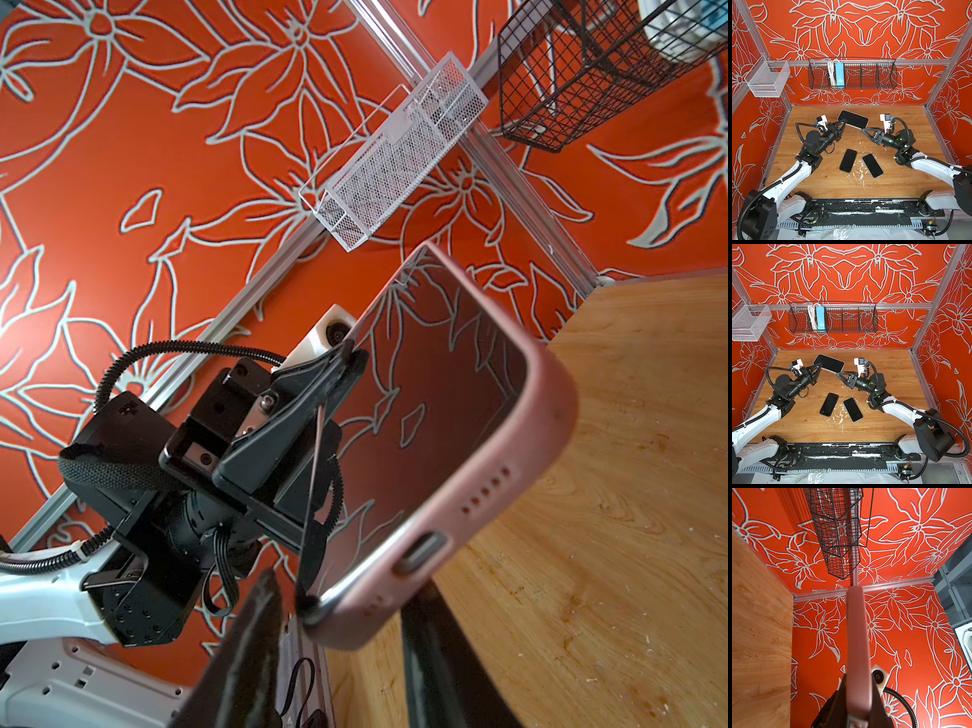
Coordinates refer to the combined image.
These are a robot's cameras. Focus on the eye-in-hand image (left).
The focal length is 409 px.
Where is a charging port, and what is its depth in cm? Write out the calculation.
Position in the image: (420, 552)
Edges: (398, 573), (441, 533)
Size in pixels = sqrt((441 - 398)^2 + (573 - 533)^2) = 59 px
Actual size ≈ 1.0 cm
Distance = focal length * actual size / size in pixels = 409 * 1.0 / 59 = 6.9 cm
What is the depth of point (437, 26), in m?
0.620
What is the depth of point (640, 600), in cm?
33.5
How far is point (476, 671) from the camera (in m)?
0.064
